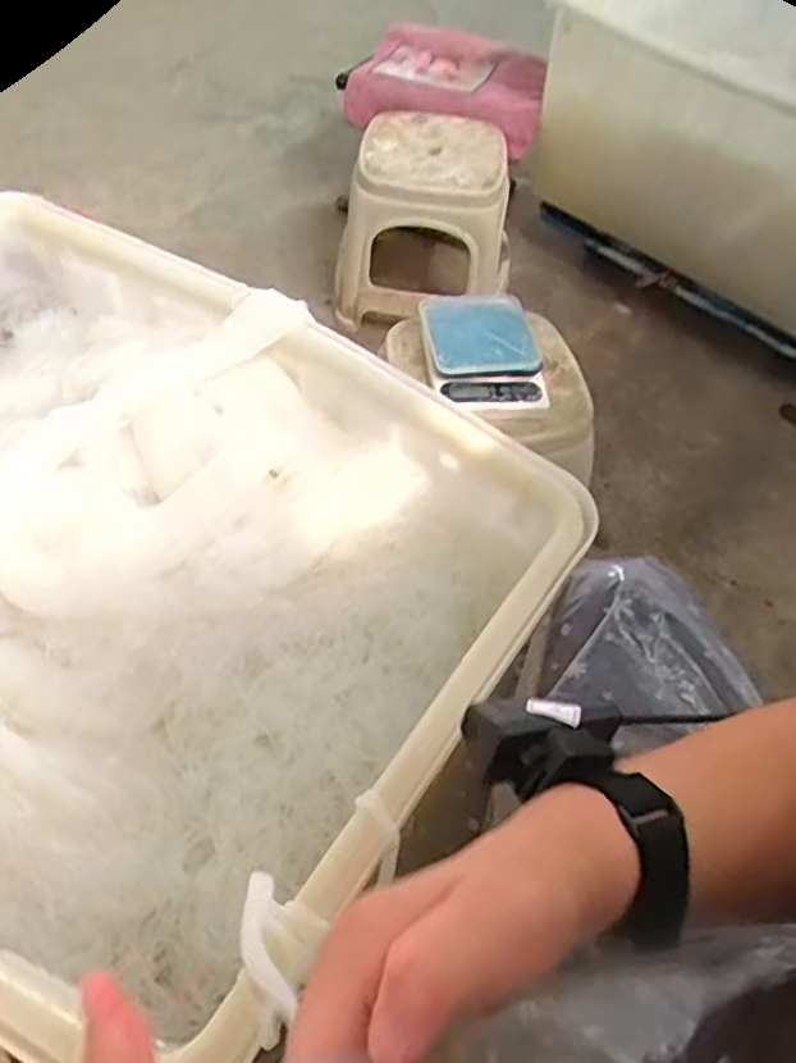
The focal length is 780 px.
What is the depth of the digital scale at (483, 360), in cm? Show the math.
Opposite edges: (424, 353), (540, 353)
True size ≈ 14.1 cm
Apparent size = 540 - 424 = 116 px
Distance = focal length * true size / apparent size = 780 * 14.1 / 116 = 94.8 cm
